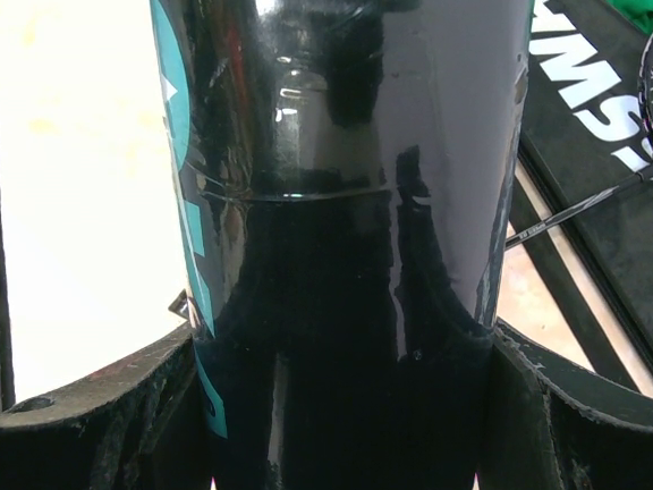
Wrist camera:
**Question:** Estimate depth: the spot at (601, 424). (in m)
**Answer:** 0.064 m.

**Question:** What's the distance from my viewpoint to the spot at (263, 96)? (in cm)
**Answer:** 6.8 cm.

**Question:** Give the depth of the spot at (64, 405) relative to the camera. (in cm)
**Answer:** 7.7 cm.

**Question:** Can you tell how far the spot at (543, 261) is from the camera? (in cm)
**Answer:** 32.6 cm.

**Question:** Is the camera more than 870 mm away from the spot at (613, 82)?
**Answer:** No.

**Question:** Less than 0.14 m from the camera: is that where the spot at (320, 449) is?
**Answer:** Yes.

